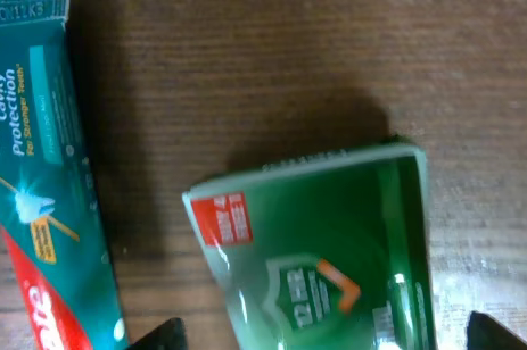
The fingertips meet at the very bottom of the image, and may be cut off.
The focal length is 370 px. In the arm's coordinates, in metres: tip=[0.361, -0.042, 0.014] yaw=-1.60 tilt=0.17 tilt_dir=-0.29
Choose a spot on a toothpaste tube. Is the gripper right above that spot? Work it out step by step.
Toothpaste tube: pixel (11, 69)
Spot straight below the gripper: (312, 338)
Error right in the image ≈ -0.071 m
Error up in the image ≈ 0.066 m
Image right, in the arm's axes = (cos(yaw), sin(yaw)) = (cos(-1.60), sin(-1.60)) = (-0.029, -1.000)
Image up, in the arm's axes = (-sin(yaw), cos(yaw)) = (1.000, -0.029)
Move = error right × image right + error up × image up = -0.071 × (-0.029, -1.000) + 0.066 × (1.000, -0.029) = (0.068, 0.069) m
Goal = tip + move = (0.361, -0.042) + (0.068, 0.069) = (0.429, 0.027) m
Distance to move = √(0.068² + 0.069²) = 0.097 m
Lined up (within 0.02 m)? 0.097 ≥ 0.02, so no
